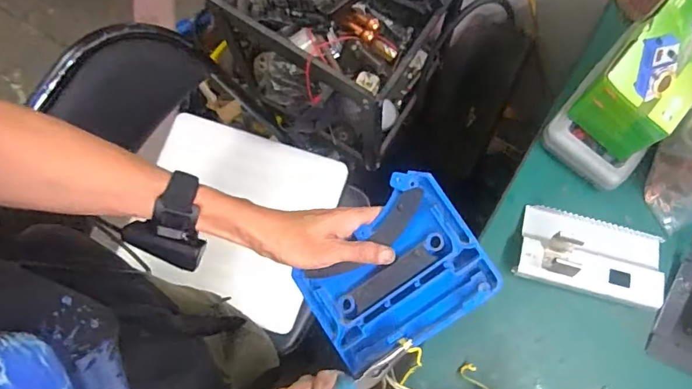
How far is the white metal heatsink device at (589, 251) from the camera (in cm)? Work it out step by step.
Edge pixels: (521, 239), (665, 275)
Actual size: about 19.8 cm
Size in pixels = sqrt((665 - 521)^2 + (275 - 239)^2) = 148 px
Focal length: about 470 px
Depth = focal length * actual size / size in pixels = 470 * 19.8 / 148 = 62.9 cm
